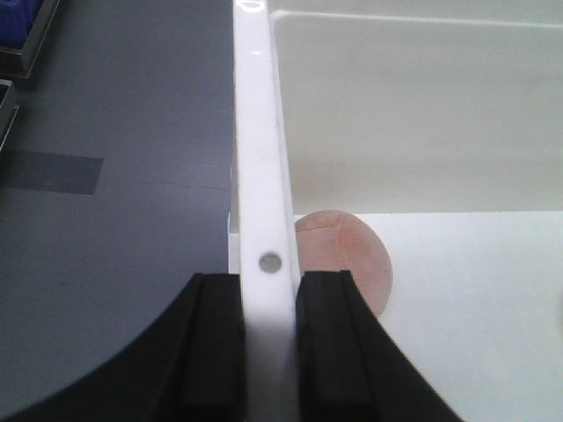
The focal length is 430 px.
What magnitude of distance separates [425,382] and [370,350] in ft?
0.036

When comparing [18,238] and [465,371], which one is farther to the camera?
[18,238]

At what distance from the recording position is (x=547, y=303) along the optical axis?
0.631 m

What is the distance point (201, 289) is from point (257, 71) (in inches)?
3.38

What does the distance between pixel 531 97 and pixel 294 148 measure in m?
0.180

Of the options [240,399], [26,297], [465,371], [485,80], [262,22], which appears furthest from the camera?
[26,297]

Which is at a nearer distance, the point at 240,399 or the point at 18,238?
the point at 240,399

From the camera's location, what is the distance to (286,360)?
0.320 ft

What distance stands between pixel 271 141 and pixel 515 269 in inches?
28.08

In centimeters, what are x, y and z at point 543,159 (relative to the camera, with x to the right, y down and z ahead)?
(33.2, -3.6, 53.5)

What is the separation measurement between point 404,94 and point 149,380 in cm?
24.6

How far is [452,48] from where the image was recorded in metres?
0.226

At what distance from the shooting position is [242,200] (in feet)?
0.402

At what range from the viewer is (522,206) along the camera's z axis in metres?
0.849

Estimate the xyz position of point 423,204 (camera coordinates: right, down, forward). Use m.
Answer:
(0.267, 0.026, 0.766)

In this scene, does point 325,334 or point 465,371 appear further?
point 465,371

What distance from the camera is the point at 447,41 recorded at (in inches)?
8.75

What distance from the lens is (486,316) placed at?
1.912 ft

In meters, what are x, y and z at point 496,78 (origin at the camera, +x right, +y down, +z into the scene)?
(0.134, -0.066, 0.261)

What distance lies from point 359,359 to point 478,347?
519 mm

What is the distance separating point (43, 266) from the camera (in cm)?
110.4

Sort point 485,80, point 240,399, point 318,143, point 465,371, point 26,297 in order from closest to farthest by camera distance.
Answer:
point 240,399, point 485,80, point 318,143, point 465,371, point 26,297

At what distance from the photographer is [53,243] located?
44.70 inches
